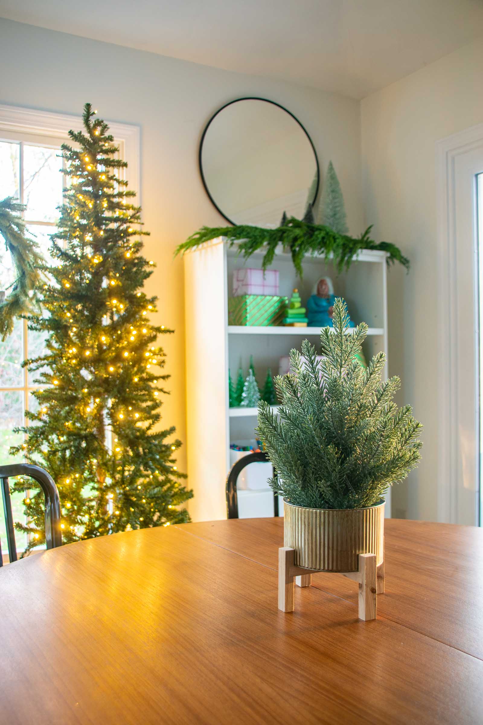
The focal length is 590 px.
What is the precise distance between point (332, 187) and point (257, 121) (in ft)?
1.73

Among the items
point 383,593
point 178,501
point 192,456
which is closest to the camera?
point 383,593

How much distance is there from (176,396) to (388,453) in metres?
2.09

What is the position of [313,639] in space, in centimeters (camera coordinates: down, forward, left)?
(36, 78, -9)

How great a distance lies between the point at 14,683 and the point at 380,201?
124 inches

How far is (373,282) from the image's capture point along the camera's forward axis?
310 centimetres

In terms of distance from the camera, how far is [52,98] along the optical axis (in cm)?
261

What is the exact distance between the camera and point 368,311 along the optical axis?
3.14 m

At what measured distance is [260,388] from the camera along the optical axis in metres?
2.95

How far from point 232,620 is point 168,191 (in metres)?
2.39

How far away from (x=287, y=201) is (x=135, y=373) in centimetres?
151

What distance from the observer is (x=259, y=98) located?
3123mm

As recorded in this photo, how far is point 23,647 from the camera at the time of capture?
0.76 meters

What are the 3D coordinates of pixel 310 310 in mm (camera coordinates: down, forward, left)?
(-260, 2941, -343)

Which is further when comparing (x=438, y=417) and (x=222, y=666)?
(x=438, y=417)

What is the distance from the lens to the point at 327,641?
2.52 ft

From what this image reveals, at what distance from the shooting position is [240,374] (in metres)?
2.85

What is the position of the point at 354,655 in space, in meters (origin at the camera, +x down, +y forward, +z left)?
(0.36, 0.73, -0.14)

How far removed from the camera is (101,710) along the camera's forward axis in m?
0.62

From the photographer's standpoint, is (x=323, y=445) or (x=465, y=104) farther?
(x=465, y=104)

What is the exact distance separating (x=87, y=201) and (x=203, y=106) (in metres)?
1.12

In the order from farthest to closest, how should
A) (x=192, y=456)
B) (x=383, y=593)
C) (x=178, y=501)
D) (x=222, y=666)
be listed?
(x=192, y=456) > (x=178, y=501) > (x=383, y=593) > (x=222, y=666)

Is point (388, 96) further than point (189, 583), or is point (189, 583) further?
point (388, 96)
